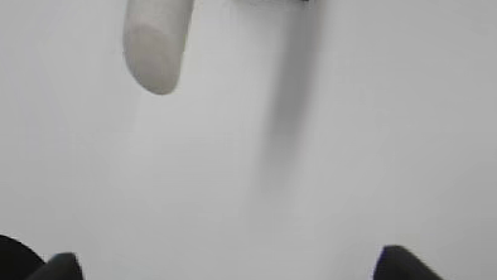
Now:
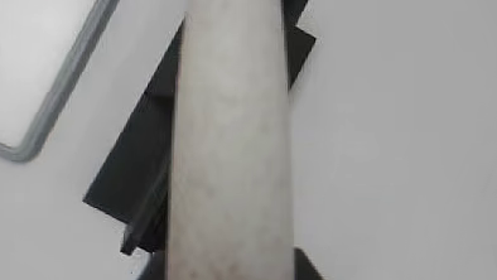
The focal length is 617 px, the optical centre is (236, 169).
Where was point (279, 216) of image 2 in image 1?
moved
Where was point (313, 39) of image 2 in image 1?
out of view
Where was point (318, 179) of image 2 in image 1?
out of view
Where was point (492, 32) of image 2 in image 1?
out of view
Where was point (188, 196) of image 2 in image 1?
moved
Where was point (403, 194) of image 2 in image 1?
out of view
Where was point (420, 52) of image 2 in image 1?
out of view
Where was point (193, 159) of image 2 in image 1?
moved
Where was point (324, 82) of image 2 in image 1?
out of view
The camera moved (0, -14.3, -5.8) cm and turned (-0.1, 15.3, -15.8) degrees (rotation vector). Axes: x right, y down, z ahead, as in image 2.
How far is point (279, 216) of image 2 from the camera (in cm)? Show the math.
Match in image 1: it moved, so can't triangulate
Estimated depth ≈ 9.1 cm
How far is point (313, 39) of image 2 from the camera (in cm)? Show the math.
Match in image 1: out of view, so can't triangulate
Estimated depth ≈ 38.5 cm
